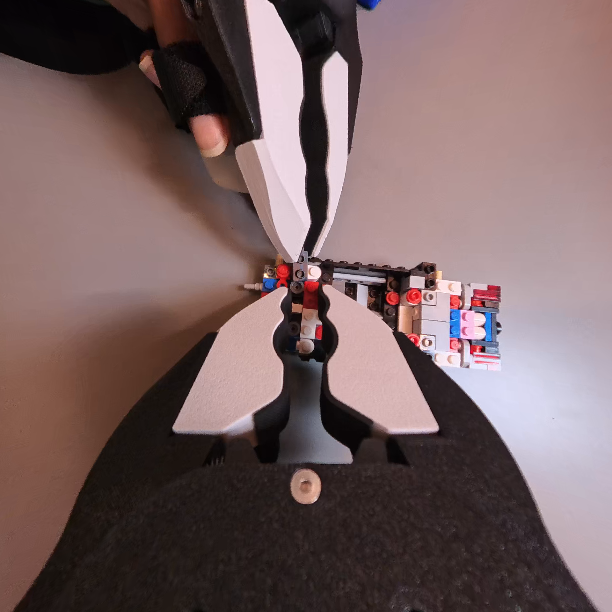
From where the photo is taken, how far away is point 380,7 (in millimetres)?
193

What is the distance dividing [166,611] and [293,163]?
0.412 ft

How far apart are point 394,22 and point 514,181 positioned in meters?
0.149

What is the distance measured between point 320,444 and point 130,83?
268 mm

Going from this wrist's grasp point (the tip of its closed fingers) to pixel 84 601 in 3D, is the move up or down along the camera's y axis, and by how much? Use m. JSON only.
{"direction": "down", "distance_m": 0.051}

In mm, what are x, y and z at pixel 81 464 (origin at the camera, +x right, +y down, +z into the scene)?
(-125, 89, 143)

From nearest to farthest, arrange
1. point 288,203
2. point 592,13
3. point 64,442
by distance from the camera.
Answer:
1. point 288,203
2. point 64,442
3. point 592,13

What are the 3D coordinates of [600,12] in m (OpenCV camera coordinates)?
(0.231, -0.230, 0.201)

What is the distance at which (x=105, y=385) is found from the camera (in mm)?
150

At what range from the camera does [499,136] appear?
18.3 centimetres

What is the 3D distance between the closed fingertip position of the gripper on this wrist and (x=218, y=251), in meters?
0.064

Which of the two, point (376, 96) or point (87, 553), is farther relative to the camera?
point (376, 96)

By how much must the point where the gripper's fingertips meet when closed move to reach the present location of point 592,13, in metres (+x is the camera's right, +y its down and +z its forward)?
(0.224, -0.221, 0.057)

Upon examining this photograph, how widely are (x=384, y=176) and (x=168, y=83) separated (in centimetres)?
13.2

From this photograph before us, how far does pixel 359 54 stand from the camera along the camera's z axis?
0.434ft

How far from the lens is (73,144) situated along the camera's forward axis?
168 mm

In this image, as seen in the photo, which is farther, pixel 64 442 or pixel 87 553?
pixel 64 442

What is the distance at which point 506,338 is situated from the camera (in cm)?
16.4

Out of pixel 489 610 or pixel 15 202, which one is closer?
pixel 489 610

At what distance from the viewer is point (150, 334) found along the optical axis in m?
0.155

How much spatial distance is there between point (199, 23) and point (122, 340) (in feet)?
0.498

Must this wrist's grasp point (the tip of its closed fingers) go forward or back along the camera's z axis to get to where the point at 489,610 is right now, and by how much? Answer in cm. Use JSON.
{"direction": "back", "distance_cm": 10.8}

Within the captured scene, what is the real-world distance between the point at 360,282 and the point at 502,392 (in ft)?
0.369

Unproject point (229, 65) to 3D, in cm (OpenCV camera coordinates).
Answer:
(-2.4, -7.6, 8.1)

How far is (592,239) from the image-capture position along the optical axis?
0.576ft

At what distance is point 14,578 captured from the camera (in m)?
0.134

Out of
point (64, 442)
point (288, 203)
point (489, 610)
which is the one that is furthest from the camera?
point (64, 442)
